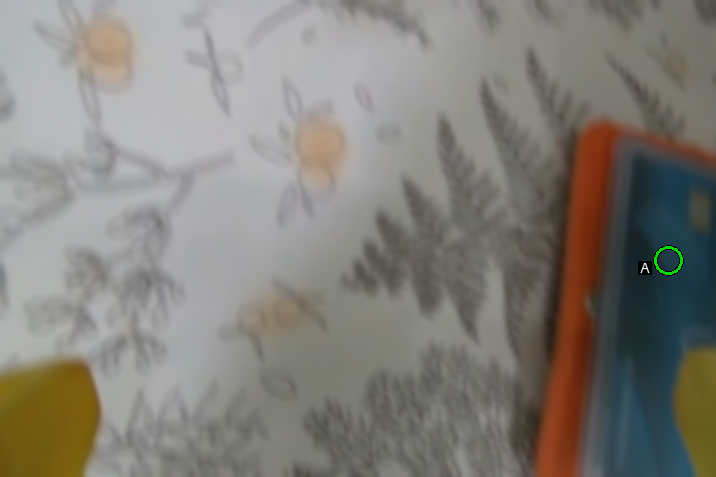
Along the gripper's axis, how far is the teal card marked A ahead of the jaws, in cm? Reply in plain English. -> 6.6 centimetres forward.
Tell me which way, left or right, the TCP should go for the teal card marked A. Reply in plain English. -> Right, as far as I can tell.
